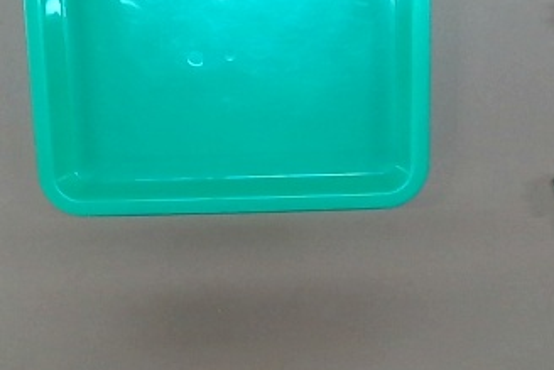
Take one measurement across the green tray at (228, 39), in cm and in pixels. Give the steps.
Actual size ≈ 32.9 cm
Edge pixels: (29, 56), (427, 45)
Size in pixels = √((427 − 29)² + (56 − 45)²) = 398 px
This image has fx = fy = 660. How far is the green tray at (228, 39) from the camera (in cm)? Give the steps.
Distance = focal length × actual size ÷ size in pixels = 660 × 32.9 ÷ 398 = 54.6 cm
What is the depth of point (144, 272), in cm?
59.7
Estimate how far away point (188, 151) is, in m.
0.579
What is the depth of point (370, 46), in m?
0.565
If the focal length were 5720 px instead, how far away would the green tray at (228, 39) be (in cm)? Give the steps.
Distance = focal length × actual size ÷ size in pixels = 5720 × 32.9 ÷ 398 = 472.8 cm
